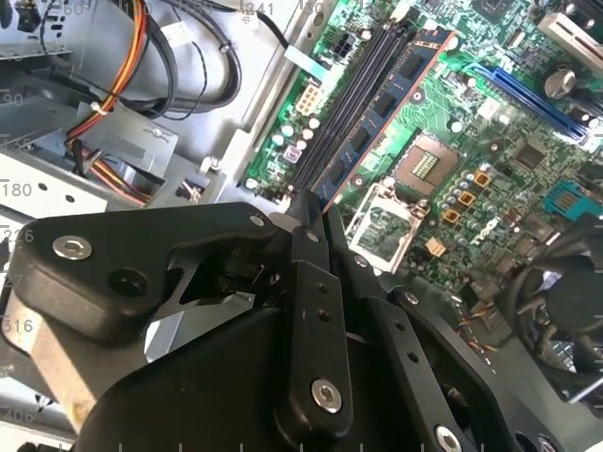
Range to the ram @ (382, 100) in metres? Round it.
0.16 metres
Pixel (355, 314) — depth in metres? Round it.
0.10 metres
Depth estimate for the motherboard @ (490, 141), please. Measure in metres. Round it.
0.28 metres
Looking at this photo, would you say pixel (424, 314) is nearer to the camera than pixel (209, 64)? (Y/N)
Y
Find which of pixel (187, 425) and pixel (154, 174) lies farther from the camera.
Pixel (154, 174)
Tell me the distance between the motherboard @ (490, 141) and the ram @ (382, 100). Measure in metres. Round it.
0.16 metres
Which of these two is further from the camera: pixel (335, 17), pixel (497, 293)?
Pixel (497, 293)
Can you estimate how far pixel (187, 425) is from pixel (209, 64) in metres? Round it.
0.26 metres
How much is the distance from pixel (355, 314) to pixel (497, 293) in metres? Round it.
0.26 metres
